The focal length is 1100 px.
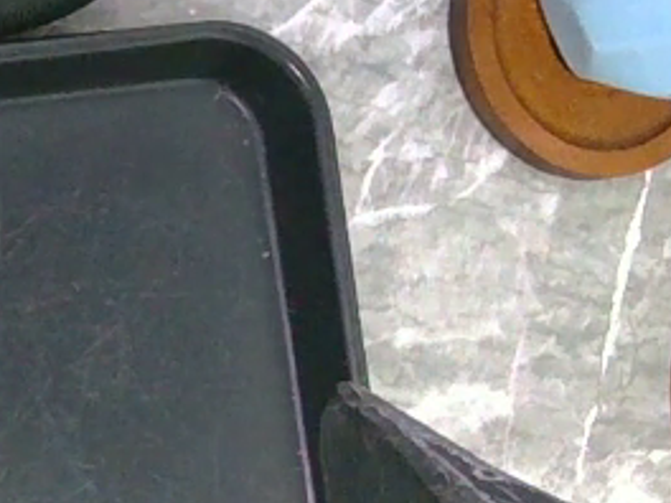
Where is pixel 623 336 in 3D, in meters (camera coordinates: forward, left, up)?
(0.442, -0.103, -0.032)

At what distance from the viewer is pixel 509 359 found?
1.382 feet

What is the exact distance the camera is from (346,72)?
0.396 meters

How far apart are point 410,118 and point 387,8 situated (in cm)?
3.9

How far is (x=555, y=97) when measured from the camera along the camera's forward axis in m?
0.418

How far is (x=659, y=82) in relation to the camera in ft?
1.263

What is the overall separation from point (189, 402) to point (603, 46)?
0.583 ft

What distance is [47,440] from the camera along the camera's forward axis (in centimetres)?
34.4

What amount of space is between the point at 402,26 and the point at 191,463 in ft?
0.559

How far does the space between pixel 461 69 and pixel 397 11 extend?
0.100ft

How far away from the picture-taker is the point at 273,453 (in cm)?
37.9

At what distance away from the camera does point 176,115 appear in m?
0.367

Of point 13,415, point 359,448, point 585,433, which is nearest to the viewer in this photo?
point 359,448

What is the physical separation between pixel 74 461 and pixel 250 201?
0.105 m

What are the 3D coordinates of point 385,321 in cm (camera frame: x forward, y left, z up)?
(39.9, -1.5, -2.5)

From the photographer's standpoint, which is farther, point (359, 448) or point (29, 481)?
point (29, 481)

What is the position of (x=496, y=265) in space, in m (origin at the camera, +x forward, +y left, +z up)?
(0.420, -0.055, -0.005)

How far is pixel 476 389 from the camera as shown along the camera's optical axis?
16.33 inches

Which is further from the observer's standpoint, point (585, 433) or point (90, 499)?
point (585, 433)

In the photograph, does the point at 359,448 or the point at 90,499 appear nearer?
the point at 359,448

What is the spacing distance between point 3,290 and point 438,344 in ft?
0.515

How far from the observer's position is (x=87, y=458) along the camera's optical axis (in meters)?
0.350

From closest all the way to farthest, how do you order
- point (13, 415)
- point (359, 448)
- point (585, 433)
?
point (359, 448)
point (13, 415)
point (585, 433)
